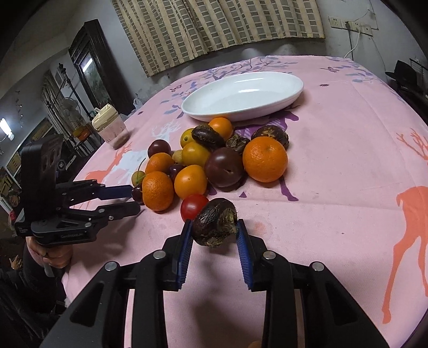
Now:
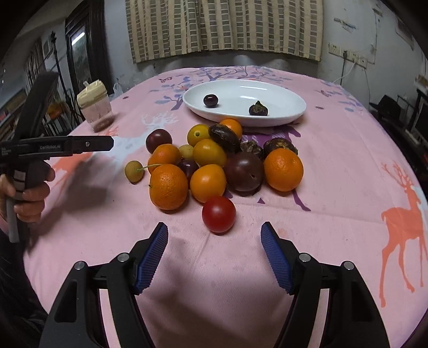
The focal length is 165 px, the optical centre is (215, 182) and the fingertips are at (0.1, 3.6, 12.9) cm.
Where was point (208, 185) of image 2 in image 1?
[187, 185]
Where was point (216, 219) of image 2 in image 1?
[188, 215]
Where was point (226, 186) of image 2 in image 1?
[209, 184]
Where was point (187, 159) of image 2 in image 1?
[178, 163]
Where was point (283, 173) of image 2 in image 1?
[257, 163]
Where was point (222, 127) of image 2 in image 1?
[201, 128]
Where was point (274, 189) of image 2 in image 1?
[257, 181]
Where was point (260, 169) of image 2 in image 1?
[239, 163]
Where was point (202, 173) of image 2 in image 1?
[182, 175]
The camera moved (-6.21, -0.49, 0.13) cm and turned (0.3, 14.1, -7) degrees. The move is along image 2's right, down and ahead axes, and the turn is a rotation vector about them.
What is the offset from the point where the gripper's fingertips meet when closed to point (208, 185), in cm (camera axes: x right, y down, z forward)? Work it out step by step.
In image 1: (187, 185)
Lens distortion: small
With the camera's turn undone = (187, 185) rotated by (-0.3, -14.1, 7) degrees = (142, 180)
Shift in x = 142 − 208 = -66 px
Pixels from centre = 142 − 215 = -73 px
Depth = (focal length × move right − pixels from centre × move ahead) / shift = (165 × (-6.21) − (-73) × 0.13) / (-66) = (-1024.65 − (-9.49)) / (-66) = -1015.16 / (-66) = 15.4 cm
Right of the camera = (x − centre x) × depth / focal length = (208 − 215) × 15.4 / 165 = -0.7 cm
Down from the camera = (y − centre y) × depth / focal length = (185 − 182) × 15.4 / 165 = 0.3 cm
Offset = (right, down, depth) − fingertips = (-0.7, 0.3, 15.4) − (0.1, 3.6, 12.9) = (-0.8, -3.3, 2.5) cm
Between the fingers? no
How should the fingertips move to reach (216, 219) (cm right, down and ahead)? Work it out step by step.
In image 1: (188, 215)
Lens distortion: small
With the camera's turn undone = (188, 215) rotated by (-0.3, -14.1, 7) degrees = (139, 212)
Shift in x = 139 − 216 = -77 px
Pixels from centre = 139 − 215 = -76 px
Depth = (focal length × move right − pixels from centre × move ahead) / shift = (165 × (-6.21) − (-76) × 0.13) / (-77) = (-1024.65 − (-9.88)) / (-77) = -1014.77 / (-77) = 13.2 cm
Right of the camera = (x − centre x) × depth / focal length = (216 − 215) × 13.2 / 165 = 0.1 cm
Down from the camera = (y − centre y) × depth / focal length = (219 − 182) × 13.2 / 165 = 3.0 cm
Offset = (right, down, depth) − fingertips = (0.1, 3.0, 13.2) − (0.1, 3.6, 12.9) = (0.0, -0.6, 0.3) cm
Between the fingers? yes
